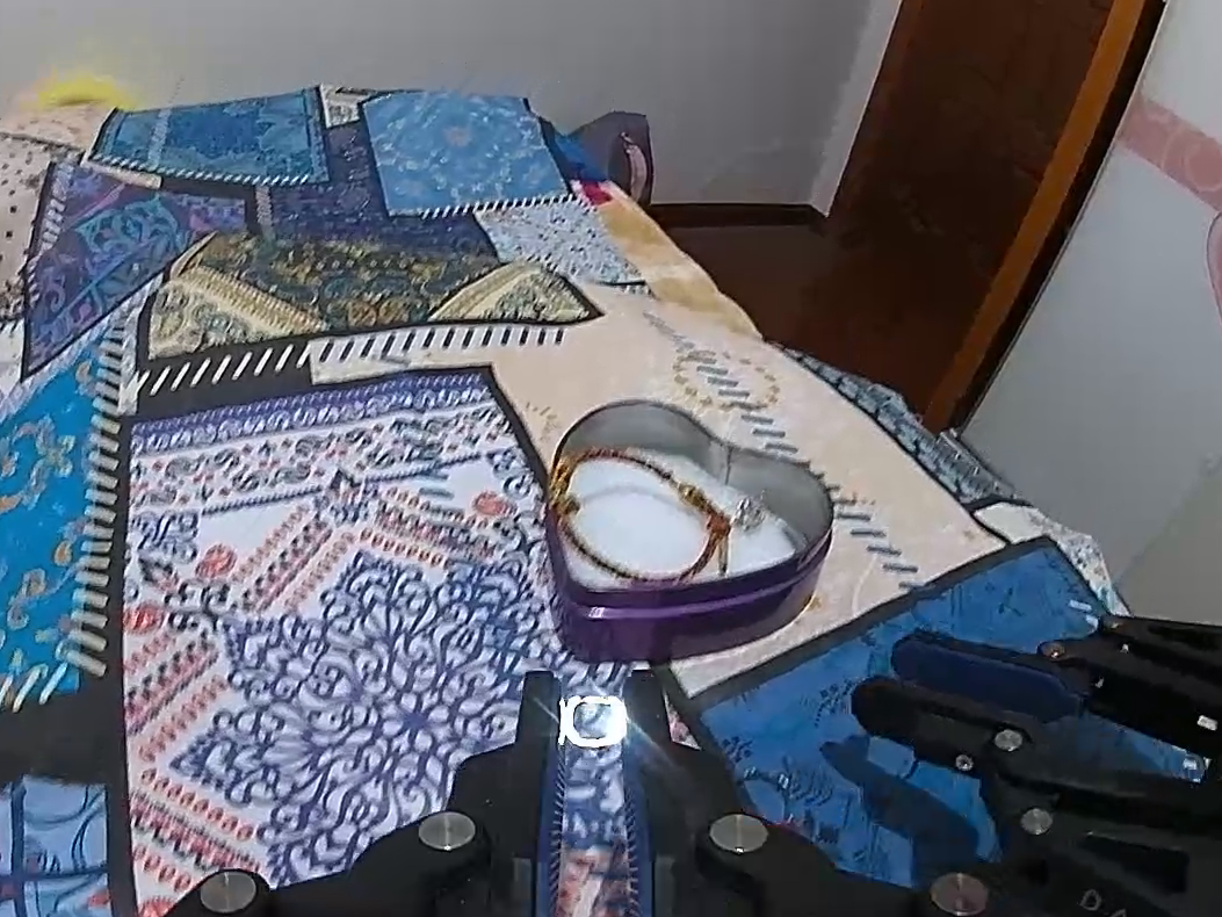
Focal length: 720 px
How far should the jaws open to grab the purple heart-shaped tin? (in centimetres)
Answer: To fit around the purple heart-shaped tin, the fingers should spread 9 cm.
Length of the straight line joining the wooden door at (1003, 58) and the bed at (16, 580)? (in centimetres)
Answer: The 3D distance between the wooden door and the bed comes to 212 cm.
